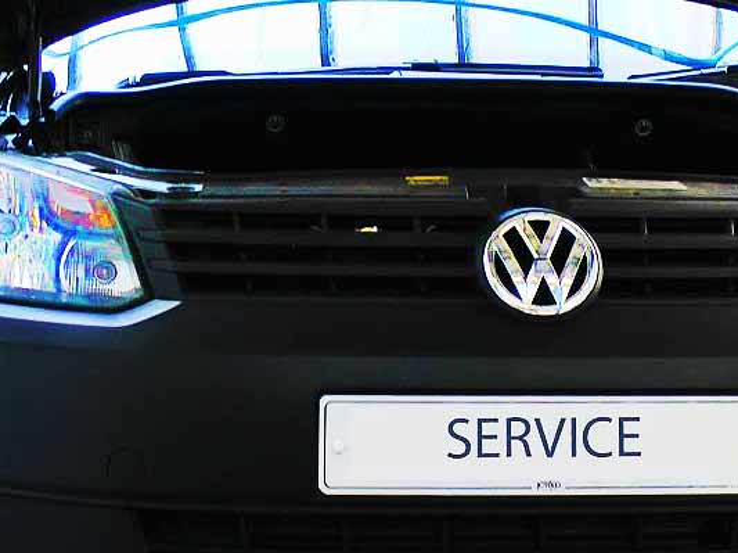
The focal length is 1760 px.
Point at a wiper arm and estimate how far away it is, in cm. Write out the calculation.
Pixel: (384, 69)
Edge pixels: (118, 86), (600, 69)
Size in the image = √((600 − 118)² + (86 − 69)²) = 482 px
Physical size ≈ 73.3 cm
Depth = focal length × physical size ÷ size in the image = 1760 × 73.3 ÷ 482 = 267.7 cm
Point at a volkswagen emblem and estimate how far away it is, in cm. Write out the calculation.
Pixel: (542, 264)
Edge pixels: (483, 246), (601, 282)
Size in the image = √((601 − 483)² + (282 − 246)²) = 123 px
Physical size ≈ 14.0 cm
Depth = focal length × physical size ÷ size in the image = 1760 × 14.0 ÷ 123 = 200.3 cm
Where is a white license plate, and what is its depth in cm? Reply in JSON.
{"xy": [543, 446], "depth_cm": 195.2}
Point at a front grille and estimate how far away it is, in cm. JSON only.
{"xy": [457, 226], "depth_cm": 205.7}
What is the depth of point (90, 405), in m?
1.946
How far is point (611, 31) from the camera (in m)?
2.886
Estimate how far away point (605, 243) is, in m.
2.037
